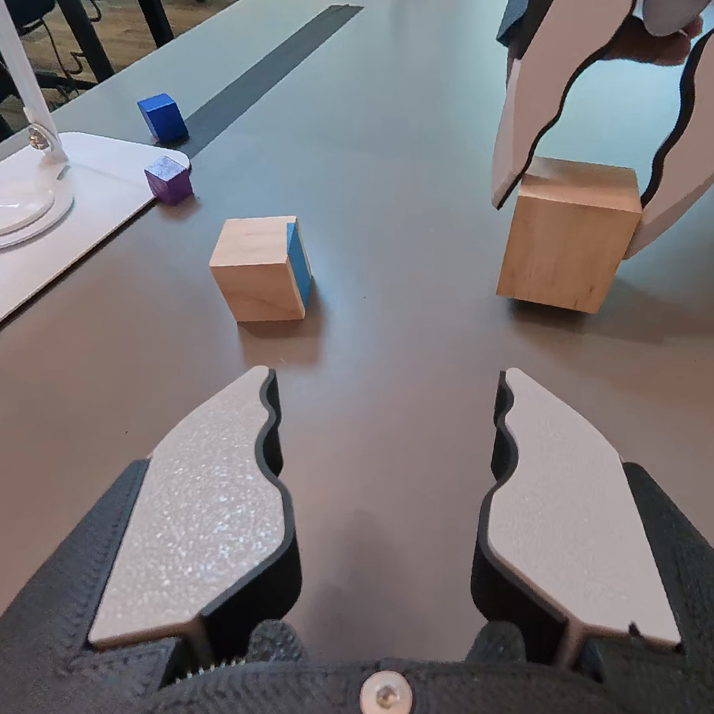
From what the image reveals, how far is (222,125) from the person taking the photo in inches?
16.35

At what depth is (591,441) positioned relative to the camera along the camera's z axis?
9.1cm

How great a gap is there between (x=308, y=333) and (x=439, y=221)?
0.120 meters

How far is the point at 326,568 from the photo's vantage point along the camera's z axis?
161mm

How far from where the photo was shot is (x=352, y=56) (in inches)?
19.09

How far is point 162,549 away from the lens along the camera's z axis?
0.071 metres

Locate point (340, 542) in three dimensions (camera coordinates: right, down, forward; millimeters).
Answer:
(-6, 74, 167)

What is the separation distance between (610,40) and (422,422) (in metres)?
0.164

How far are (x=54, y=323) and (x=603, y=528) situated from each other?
0.300m

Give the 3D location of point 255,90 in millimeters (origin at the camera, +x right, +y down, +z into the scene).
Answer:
(-93, -250, 456)

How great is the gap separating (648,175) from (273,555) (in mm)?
347

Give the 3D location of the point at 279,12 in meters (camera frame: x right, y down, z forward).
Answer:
(-0.091, -0.419, 0.599)

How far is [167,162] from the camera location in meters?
0.333

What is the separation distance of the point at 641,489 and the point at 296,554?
6.5 centimetres

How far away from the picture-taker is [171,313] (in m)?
0.266

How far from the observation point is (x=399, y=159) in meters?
0.346

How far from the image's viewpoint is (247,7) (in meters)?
0.627
